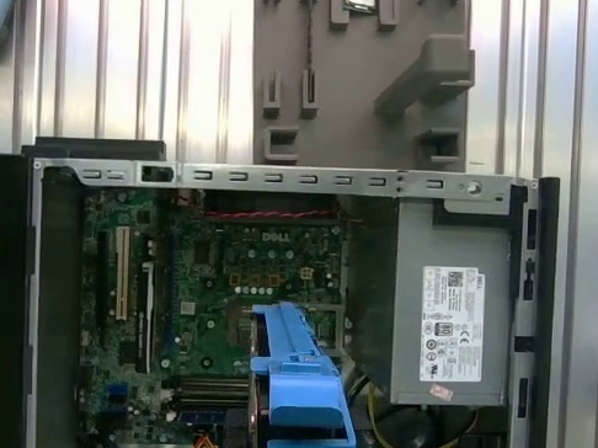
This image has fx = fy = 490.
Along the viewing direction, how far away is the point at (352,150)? 19.0 in.
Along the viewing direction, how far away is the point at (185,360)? 17.8 in.
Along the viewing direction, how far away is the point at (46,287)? 12.4 in.
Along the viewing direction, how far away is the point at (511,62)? 20.2 in.
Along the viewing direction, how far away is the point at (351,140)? 19.0 in.
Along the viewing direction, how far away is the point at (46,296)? 12.4 in.
